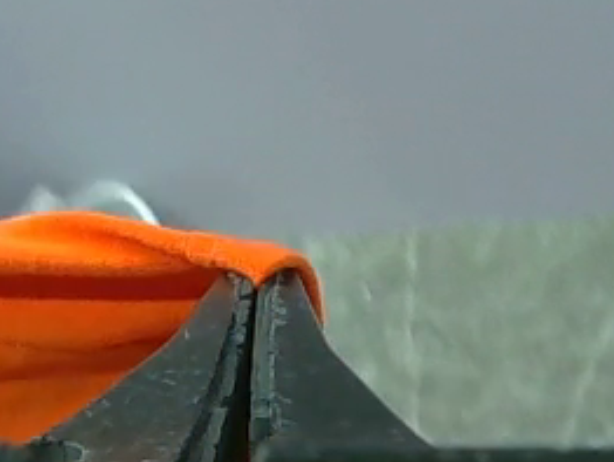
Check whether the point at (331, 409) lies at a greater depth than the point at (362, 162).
Nope.
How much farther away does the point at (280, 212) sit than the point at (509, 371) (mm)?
Around 237 millimeters.
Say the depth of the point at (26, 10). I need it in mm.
Around 931 millimeters.
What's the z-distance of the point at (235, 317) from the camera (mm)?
Around 117 millimeters.
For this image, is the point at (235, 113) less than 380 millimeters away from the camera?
Nope.
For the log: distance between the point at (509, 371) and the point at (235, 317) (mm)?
Around 707 millimeters.
